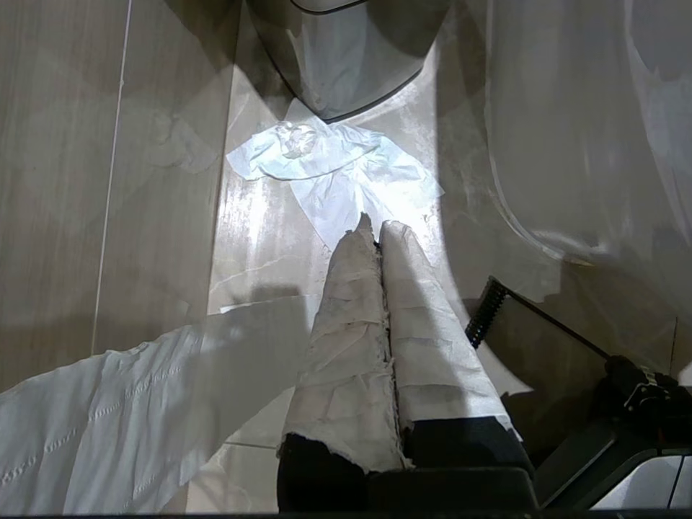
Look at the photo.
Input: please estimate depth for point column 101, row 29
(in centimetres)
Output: 30.7
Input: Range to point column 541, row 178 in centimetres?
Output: 51.4
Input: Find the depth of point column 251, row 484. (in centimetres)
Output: 58.1
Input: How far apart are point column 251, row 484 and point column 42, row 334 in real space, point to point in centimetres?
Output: 37.9
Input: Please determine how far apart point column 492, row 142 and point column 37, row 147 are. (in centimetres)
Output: 49.1
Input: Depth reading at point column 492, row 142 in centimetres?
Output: 58.9
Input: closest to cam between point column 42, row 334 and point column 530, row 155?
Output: point column 42, row 334
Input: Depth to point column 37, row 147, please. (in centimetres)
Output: 26.2
